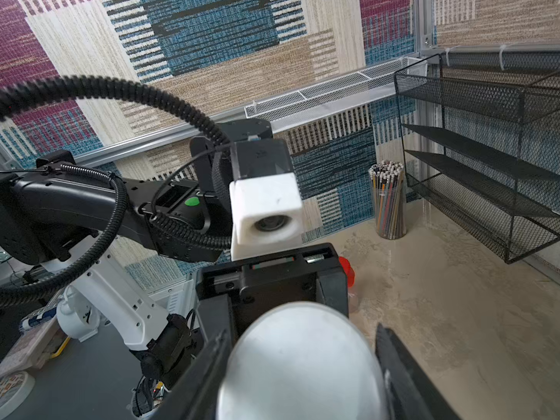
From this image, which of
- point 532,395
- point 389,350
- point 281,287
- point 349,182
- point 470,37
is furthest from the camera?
point 349,182

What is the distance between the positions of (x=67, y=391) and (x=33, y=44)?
0.691m

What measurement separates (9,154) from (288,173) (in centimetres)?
80.1

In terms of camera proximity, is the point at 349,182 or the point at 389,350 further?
the point at 349,182

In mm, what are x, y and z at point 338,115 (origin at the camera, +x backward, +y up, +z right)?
(-709, 248, 167)

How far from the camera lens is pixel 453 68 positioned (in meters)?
0.541

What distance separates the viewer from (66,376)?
680 millimetres

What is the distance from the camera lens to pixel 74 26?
54.5 cm

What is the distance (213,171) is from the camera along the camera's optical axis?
0.679 ft

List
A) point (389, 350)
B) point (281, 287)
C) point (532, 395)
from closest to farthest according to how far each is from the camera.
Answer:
point (389, 350) < point (281, 287) < point (532, 395)

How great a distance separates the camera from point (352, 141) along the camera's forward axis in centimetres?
74.5

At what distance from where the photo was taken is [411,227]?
70.5 cm

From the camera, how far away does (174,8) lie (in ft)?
1.811

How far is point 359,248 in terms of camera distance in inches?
27.74

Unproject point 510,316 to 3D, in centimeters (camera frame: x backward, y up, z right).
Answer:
(-44.7, -18.4, 42.5)

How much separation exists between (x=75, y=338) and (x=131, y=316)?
46.6 cm

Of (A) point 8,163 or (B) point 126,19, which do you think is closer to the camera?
(B) point 126,19

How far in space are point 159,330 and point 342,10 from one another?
744 mm

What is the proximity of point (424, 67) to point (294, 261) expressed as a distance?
24.50 inches

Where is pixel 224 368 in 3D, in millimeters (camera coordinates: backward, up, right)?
(-89, -48, -18)

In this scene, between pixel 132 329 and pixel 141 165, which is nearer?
pixel 132 329

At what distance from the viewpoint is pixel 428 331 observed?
1.565 ft

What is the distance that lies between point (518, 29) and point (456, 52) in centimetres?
11.1
